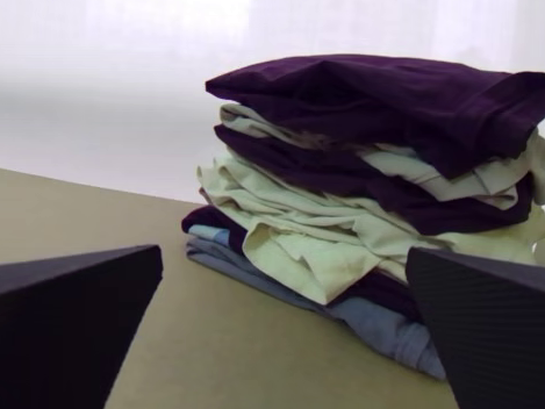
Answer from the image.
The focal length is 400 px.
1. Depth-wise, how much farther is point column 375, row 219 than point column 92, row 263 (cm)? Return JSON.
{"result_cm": 23.7}
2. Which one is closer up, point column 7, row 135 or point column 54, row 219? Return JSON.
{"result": "point column 54, row 219"}
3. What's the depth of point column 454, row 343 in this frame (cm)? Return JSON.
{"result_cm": 8.2}
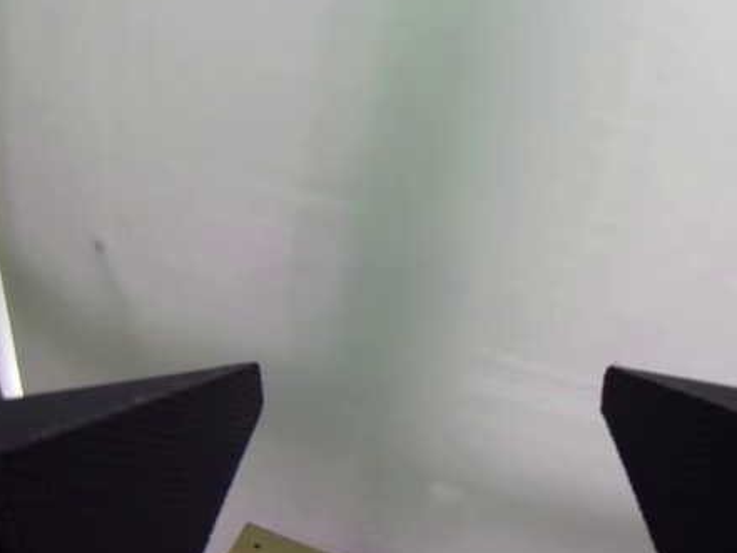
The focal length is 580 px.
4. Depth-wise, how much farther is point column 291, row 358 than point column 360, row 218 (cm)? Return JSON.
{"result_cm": 8.3}
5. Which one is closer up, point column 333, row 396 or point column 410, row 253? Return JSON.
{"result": "point column 410, row 253"}
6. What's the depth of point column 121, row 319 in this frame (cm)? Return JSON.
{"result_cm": 57.5}
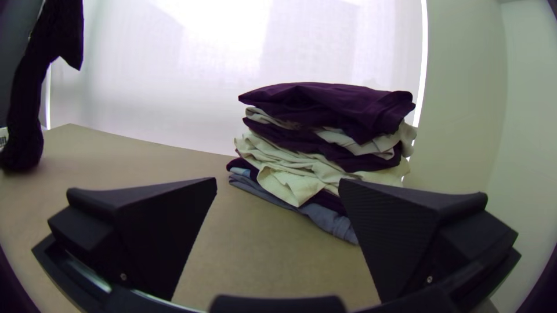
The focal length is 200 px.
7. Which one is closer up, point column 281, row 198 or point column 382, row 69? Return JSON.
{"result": "point column 281, row 198"}
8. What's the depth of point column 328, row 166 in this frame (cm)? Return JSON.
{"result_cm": 30.8}
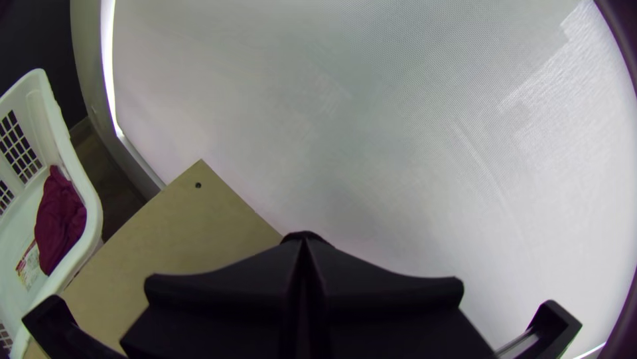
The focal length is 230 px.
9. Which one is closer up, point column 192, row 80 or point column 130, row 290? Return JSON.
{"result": "point column 130, row 290"}
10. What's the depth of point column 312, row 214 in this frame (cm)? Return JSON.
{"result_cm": 30.5}
